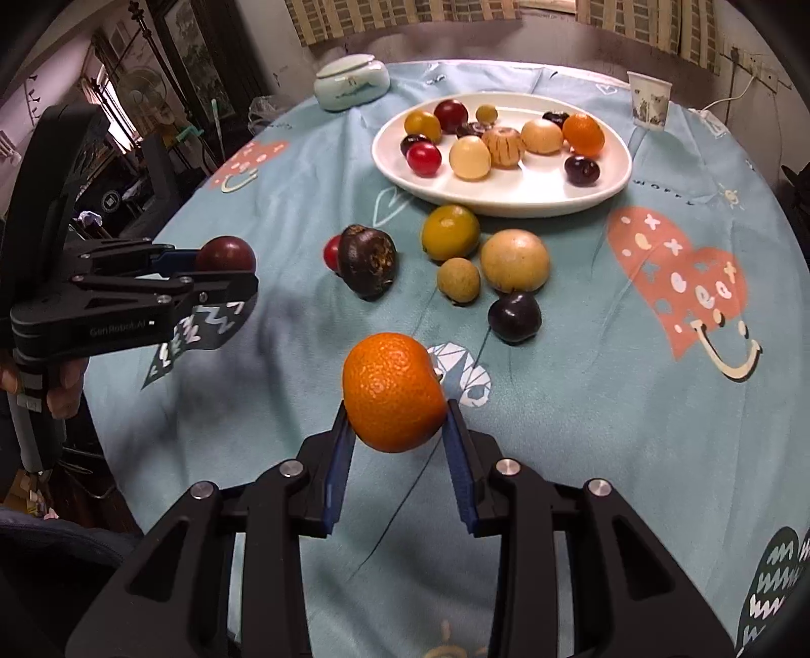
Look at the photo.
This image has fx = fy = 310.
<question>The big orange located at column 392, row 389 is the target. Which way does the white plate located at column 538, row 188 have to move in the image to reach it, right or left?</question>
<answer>left</answer>
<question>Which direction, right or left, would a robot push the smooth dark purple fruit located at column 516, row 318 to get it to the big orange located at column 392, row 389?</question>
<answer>left</answer>
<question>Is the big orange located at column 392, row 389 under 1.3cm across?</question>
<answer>no</answer>
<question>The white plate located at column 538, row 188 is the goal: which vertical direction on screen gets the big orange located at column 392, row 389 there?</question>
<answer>up</answer>
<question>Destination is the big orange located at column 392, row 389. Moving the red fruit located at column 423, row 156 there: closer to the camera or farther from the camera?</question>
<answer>closer</answer>
